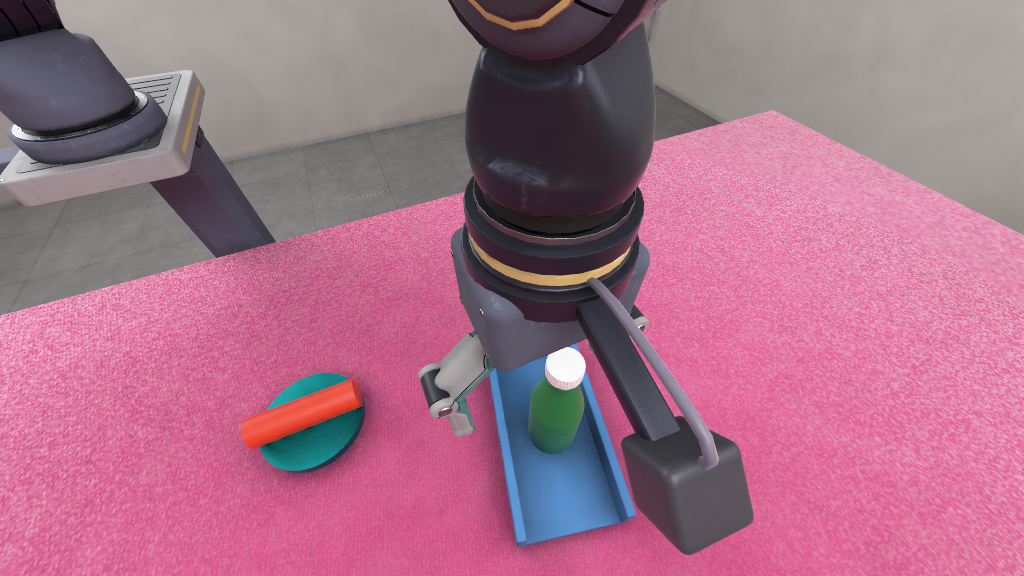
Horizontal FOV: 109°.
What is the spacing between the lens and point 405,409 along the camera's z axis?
47.3 centimetres

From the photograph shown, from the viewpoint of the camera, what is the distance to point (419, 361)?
1.695 ft

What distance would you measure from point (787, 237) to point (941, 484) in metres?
0.41

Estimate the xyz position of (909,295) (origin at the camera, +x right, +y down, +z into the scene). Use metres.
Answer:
(0.634, 0.012, 0.587)

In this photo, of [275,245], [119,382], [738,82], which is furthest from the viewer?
[738,82]

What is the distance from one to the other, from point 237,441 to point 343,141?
2339 mm

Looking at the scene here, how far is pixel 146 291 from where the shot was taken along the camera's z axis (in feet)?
1.98

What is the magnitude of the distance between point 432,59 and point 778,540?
8.708 ft

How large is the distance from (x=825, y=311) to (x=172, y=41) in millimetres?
2722

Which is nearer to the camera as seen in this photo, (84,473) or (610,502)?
(610,502)

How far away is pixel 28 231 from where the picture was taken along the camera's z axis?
5.965 feet

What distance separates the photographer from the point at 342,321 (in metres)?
0.56

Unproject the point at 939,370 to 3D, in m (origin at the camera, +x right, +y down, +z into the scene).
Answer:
(0.585, 0.113, 0.503)

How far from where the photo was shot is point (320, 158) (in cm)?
223.0

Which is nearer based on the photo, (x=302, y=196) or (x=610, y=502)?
(x=610, y=502)

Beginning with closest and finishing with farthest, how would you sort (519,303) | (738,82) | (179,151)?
(519,303) < (179,151) < (738,82)

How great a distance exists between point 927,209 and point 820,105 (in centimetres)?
165.8

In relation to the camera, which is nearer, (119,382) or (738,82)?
(119,382)

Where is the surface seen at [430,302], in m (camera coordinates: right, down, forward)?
(-0.129, 0.023, 0.584)

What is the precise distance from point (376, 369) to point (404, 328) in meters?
0.07

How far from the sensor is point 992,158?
146.1cm

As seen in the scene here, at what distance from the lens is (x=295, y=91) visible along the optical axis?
2110 millimetres

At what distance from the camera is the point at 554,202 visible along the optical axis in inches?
3.94
